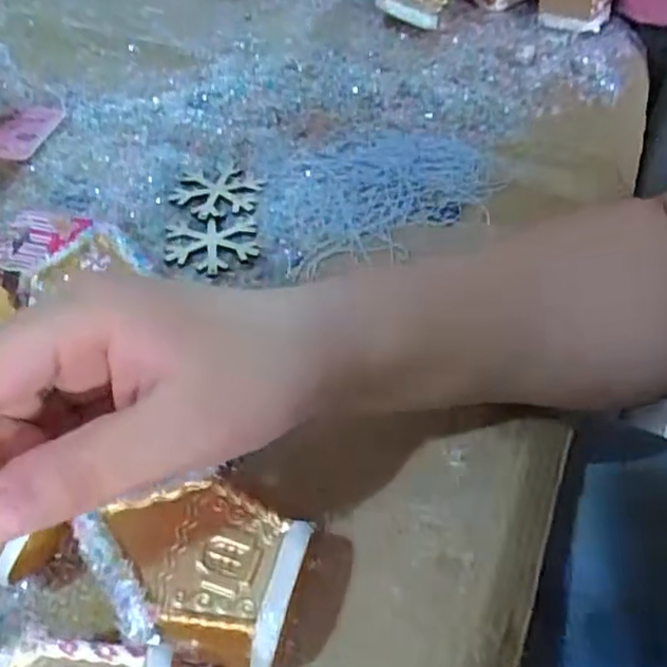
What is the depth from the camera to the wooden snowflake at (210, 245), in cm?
41.2
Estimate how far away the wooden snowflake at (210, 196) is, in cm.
44.2
